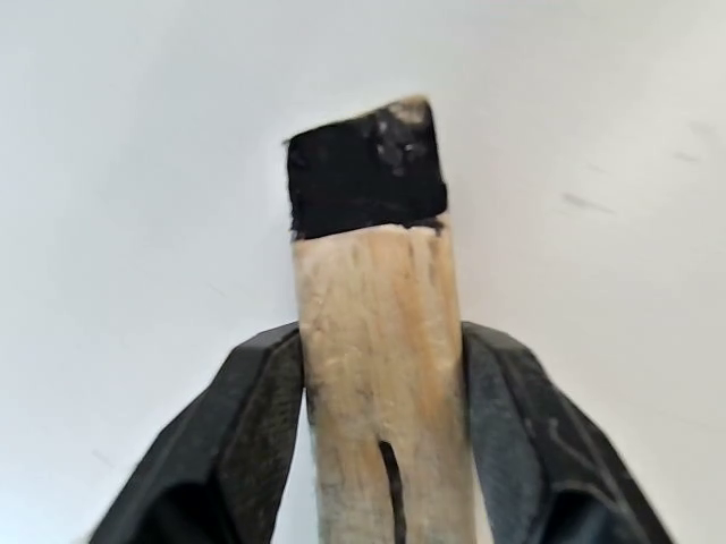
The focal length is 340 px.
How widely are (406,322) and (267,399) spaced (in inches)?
1.37

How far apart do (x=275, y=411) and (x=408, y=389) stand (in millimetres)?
30

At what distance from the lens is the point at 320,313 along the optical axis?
3.24 inches

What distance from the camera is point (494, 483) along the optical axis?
6.8cm

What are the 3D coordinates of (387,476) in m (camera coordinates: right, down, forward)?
(0.003, 0.042, 0.081)

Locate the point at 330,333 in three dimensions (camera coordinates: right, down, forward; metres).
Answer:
(-0.010, 0.008, 0.081)

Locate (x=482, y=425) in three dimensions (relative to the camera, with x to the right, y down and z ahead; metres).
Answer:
(0.023, 0.027, 0.073)

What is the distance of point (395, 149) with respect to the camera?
84 millimetres

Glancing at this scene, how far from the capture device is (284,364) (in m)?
0.076

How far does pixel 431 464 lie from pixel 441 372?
0.021 meters

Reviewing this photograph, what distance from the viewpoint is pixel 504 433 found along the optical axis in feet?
0.212

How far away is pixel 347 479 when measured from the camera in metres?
0.082

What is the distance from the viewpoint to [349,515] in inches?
3.24

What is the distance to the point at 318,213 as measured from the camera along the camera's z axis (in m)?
0.084

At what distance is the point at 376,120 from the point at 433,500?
0.092 metres

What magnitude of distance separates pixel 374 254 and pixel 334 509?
0.204ft

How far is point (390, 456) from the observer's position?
0.081 m
